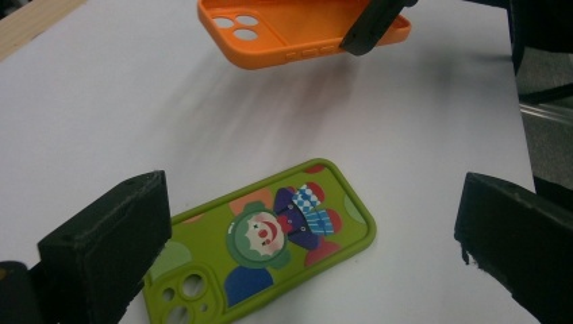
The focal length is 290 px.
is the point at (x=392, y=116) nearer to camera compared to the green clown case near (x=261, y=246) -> nope
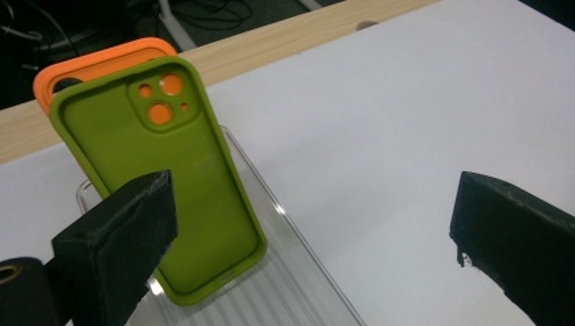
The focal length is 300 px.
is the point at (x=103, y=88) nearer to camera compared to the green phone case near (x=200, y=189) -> yep
